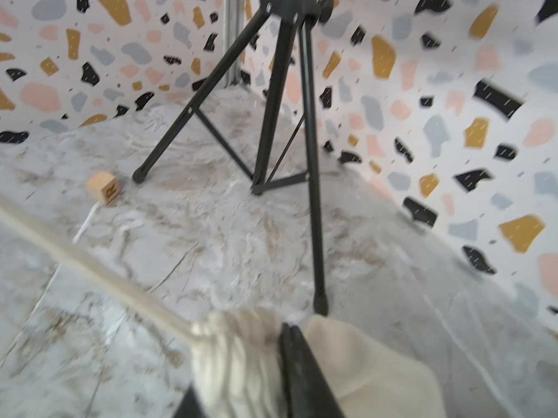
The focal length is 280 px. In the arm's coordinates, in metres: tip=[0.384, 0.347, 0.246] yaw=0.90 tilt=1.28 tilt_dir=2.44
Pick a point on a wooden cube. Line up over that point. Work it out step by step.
Wooden cube: pixel (103, 185)
Where the gripper would land: (262, 341)
Error right in the picture ≈ -0.202 m
Error up in the picture ≈ 0.245 m
Picture right, in the arm's axes = (cos(yaw), sin(yaw)) = (cos(0.90), sin(0.90)) = (0.622, 0.783)
Picture up, in the arm's axes = (-sin(yaw), cos(yaw)) = (-0.783, 0.622)
Move = error right * picture right + error up * picture up = -0.202 * (0.622, 0.783) + 0.245 * (-0.783, 0.622) = (-0.317, -0.006) m
Goal = tip + move = (0.384, 0.347) + (-0.317, -0.006) = (0.067, 0.341) m
Length of the move = sqrt((-0.317)^2 + (-0.006)^2) = 0.317 m
Already lined up (within 0.02 m)? 0.317 >= 0.02, so no
